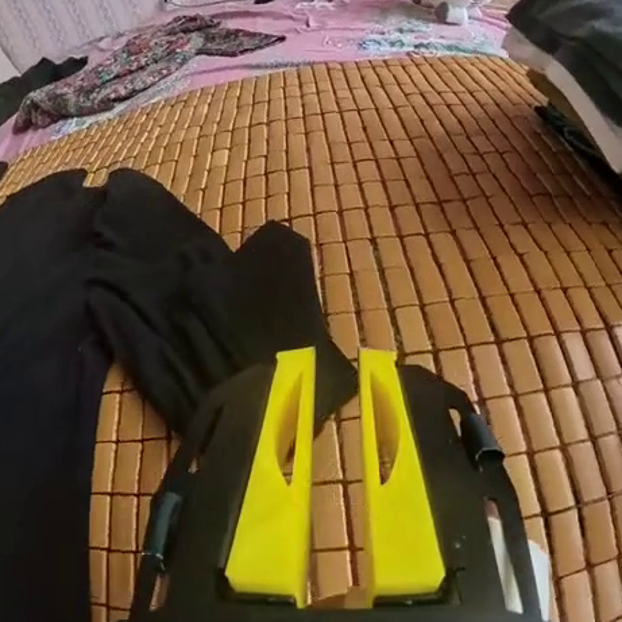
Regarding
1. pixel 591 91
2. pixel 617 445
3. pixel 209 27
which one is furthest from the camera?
pixel 209 27

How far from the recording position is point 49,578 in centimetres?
19.5

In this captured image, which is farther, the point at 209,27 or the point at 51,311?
the point at 209,27

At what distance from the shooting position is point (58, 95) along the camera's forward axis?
66.2 cm

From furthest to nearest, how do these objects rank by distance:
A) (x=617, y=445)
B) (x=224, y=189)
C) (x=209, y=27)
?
(x=209, y=27) > (x=224, y=189) > (x=617, y=445)

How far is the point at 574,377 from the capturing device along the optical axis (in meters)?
0.23

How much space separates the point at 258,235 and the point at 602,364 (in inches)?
11.91

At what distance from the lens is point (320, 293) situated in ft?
0.98

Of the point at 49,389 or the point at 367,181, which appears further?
the point at 367,181

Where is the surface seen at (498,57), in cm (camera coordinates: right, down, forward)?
(33.3, -47.8, 56.1)

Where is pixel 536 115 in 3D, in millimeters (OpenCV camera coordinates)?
(302, -277, 427)

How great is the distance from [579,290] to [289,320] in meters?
0.24

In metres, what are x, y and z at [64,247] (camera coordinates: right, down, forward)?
(-0.286, -0.078, 0.387)

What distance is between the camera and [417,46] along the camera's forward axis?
2.011ft

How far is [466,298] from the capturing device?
0.909ft

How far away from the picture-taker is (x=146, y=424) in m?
0.26

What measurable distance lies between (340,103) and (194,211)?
25.8cm

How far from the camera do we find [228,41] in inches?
29.46

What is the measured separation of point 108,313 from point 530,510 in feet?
1.18

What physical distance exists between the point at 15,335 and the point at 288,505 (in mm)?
384

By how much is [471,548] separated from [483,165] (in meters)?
0.41

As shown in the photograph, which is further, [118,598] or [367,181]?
[367,181]

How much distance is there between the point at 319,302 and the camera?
28.7 centimetres
